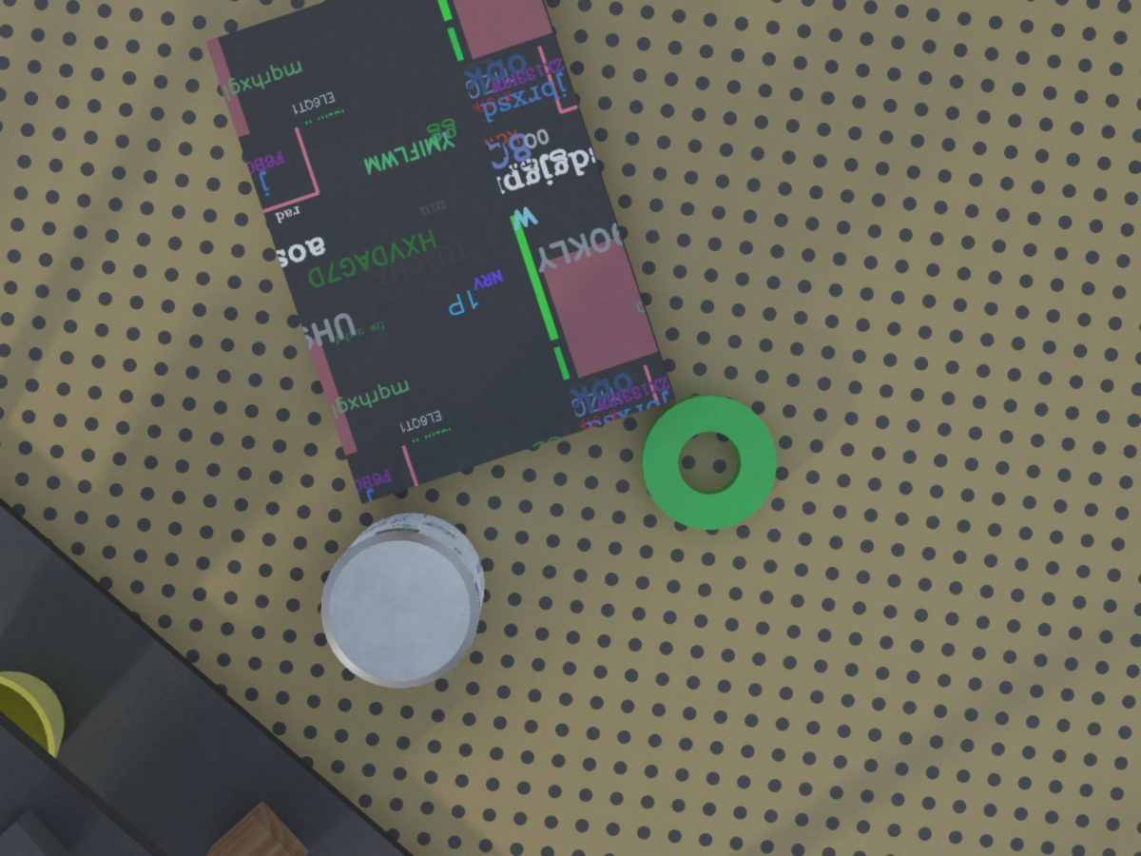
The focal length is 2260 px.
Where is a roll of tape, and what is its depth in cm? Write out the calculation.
Location: (744, 479)
Endpoints: (661, 414), (756, 509)
Size in the image = √((756 − 661)² + (509 − 414)²) = 134 px
Actual size ≈ 6.9 cm
Depth = focal length × actual size ÷ size in the image = 2260 × 6.9 ÷ 134 = 116.4 cm
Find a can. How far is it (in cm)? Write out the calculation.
Location: (404, 601)
Endpoints: (325, 584), (479, 615)
Size in the image = √((479 − 325)² + (615 − 584)²) = 157 px
Actual size ≈ 7.3 cm
Depth = focal length × actual size ÷ size in the image = 2260 × 7.3 ÷ 157 = 105.1 cm
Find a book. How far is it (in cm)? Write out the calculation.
Location: (440, 230)
Endpoints: (283, 272), (598, 167)
Size in the image = √((598 − 283)² + (272 − 167)²) = 332 px
Actual size ≈ 16.5 cm
Depth = focal length × actual size ÷ size in the image = 2260 × 16.5 ÷ 332 = 112.3 cm
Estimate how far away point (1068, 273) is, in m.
1.161
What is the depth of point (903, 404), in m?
1.162
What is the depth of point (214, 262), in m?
1.154
